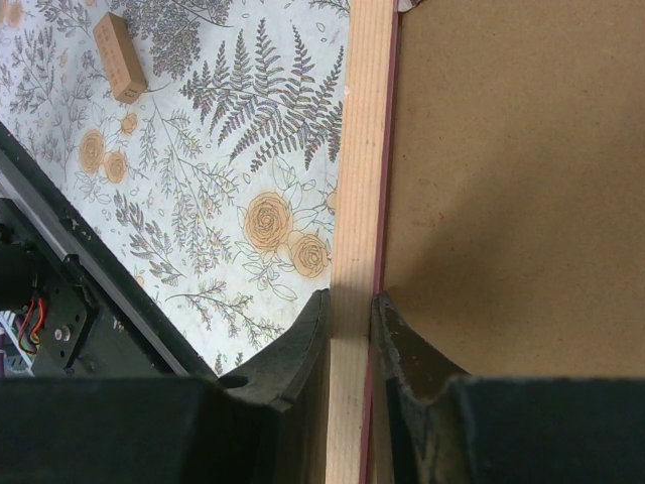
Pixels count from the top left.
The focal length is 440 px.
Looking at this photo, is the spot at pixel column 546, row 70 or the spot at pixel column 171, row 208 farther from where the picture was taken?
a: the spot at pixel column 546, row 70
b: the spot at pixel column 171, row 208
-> b
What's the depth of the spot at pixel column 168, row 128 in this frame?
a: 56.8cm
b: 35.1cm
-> b
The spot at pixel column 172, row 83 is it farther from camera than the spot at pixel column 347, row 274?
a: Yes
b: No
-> a
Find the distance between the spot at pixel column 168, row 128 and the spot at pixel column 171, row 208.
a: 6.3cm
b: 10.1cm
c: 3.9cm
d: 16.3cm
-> a
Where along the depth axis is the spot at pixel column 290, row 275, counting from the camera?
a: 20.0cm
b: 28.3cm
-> b
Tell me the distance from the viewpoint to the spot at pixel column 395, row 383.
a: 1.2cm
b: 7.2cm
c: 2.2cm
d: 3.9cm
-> b
